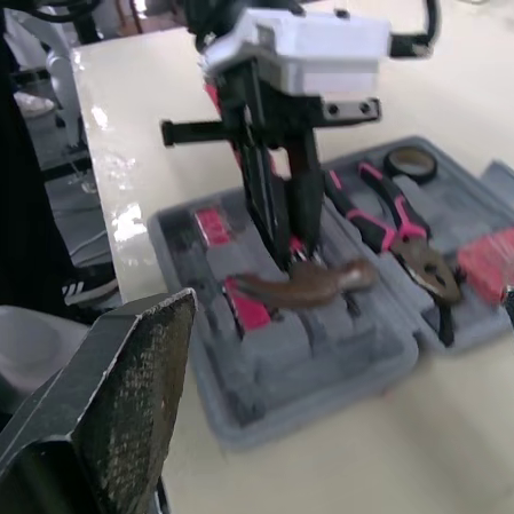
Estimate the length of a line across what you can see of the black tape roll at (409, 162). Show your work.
Physical span ≈ 4.4 cm
Edge pixels: (385, 156), (436, 169)
Span in pixels = √((436 - 385)² + (169 - 156)²) = 53 px
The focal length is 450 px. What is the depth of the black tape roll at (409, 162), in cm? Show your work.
Distance from the camera = focal length × physical span / span in pixels = 450 × 4.4 / 53 = 37.4 cm
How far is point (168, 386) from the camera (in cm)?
8.4
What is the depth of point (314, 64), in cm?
17.1
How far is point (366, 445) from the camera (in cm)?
23.2
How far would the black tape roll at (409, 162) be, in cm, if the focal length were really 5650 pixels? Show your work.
Distance from the camera = focal length × physical span / span in pixels = 5650 × 4.4 / 53 = 469.1 cm
